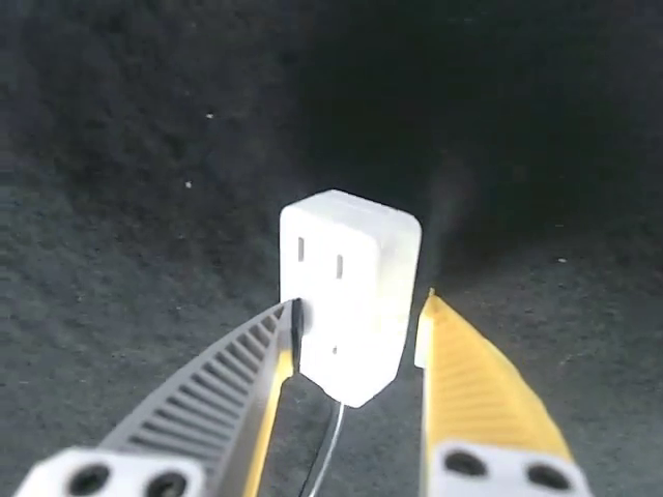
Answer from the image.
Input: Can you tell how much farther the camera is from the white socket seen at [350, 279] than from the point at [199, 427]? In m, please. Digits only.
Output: 0.02
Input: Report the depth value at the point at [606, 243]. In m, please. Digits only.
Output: 0.12
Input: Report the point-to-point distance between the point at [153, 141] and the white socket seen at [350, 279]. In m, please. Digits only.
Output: 0.07
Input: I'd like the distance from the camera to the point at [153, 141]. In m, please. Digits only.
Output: 0.13
